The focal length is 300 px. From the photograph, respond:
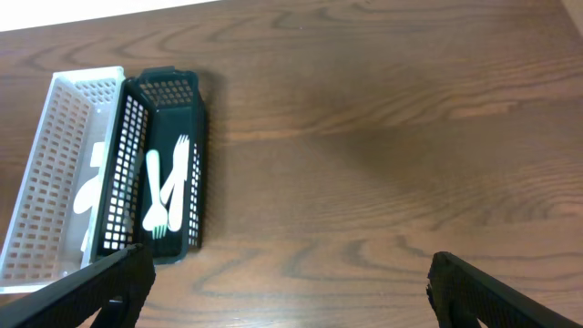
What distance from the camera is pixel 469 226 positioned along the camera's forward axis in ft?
1.42

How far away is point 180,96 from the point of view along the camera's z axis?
20.11 inches

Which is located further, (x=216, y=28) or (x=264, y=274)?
(x=216, y=28)

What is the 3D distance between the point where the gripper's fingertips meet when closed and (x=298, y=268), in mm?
360

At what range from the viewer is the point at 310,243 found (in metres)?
0.45

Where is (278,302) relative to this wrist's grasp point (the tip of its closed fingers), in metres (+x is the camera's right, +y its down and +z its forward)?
(-0.015, 0.164, 0.326)

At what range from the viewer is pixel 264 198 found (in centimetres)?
47.5

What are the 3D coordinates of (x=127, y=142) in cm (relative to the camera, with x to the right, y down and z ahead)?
(-25.6, -3.2, 46.5)

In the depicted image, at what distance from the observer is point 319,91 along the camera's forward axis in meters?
0.54

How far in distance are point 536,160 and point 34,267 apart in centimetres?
76.9

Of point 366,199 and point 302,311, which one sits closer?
point 302,311

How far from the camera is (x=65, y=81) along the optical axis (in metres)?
0.49

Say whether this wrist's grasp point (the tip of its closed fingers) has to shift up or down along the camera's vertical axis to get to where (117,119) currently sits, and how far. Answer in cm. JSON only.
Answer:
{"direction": "up", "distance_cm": 10.0}

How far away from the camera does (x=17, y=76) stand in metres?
0.61

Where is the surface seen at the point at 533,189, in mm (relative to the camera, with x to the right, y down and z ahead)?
(371, 40, 443)

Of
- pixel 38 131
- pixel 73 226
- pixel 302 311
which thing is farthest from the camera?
pixel 73 226

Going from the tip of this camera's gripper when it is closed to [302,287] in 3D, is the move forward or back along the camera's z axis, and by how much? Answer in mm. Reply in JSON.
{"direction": "forward", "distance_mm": 330}

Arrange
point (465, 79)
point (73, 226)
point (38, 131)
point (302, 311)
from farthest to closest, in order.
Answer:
point (465, 79) → point (73, 226) → point (38, 131) → point (302, 311)

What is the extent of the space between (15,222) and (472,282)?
1.753 feet

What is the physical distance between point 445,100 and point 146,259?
1.764 ft

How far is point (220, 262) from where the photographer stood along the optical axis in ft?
1.47

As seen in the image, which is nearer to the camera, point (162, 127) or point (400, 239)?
point (400, 239)

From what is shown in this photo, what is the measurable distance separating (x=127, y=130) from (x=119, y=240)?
0.17m

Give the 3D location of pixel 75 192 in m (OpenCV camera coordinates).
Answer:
(-0.366, 0.051, 0.501)

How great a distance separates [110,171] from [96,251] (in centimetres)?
11.0

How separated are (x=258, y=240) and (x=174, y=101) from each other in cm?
28.6

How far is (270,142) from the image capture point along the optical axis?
1.666 feet
